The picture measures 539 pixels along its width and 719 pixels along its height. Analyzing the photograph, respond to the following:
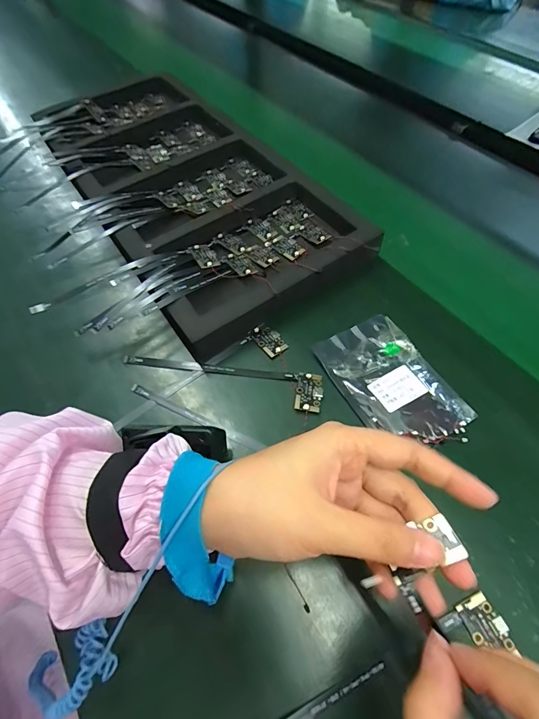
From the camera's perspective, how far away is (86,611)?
0.595 feet

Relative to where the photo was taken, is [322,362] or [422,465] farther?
[322,362]

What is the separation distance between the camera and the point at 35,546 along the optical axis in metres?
0.17

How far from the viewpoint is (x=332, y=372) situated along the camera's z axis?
1.035 ft

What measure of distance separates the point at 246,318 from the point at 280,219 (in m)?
0.16

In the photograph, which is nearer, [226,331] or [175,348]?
[226,331]

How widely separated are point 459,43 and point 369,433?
141.1 centimetres

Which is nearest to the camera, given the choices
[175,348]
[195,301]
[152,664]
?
[152,664]

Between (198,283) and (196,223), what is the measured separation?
0.08 meters

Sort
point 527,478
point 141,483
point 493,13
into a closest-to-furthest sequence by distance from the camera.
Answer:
point 141,483 → point 527,478 → point 493,13

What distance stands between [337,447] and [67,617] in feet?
0.52

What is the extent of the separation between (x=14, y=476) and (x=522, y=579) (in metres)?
0.31

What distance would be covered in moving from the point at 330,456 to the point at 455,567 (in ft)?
0.24

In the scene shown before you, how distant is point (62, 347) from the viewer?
35.8 cm

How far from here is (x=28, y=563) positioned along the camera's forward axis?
185mm

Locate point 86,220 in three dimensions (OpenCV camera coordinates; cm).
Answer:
(-19.7, -14.9, 39.0)

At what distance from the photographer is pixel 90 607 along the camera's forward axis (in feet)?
0.60

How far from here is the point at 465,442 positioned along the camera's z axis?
27.4 cm

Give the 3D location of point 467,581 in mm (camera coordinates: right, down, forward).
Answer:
(91, 102, 166)

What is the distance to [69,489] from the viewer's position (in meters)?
0.19

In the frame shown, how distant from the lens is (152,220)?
406 millimetres

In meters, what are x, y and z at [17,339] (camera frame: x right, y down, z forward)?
(-0.248, -0.020, 0.357)

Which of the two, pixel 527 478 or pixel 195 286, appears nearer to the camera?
pixel 527 478
